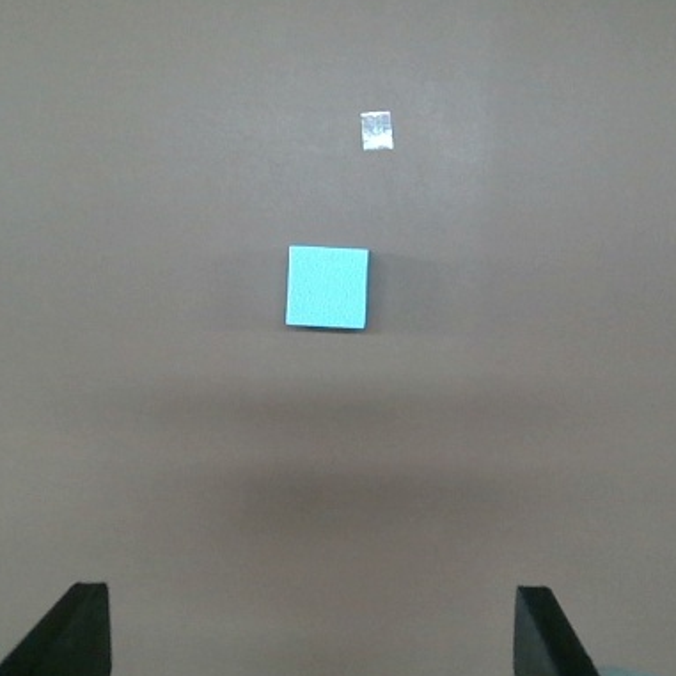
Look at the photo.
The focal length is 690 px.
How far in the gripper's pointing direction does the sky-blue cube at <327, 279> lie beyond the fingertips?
The sky-blue cube at <327, 279> lies ahead of the gripper tips, along the gripper axis, by 36.7 centimetres.
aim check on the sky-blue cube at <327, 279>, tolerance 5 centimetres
No
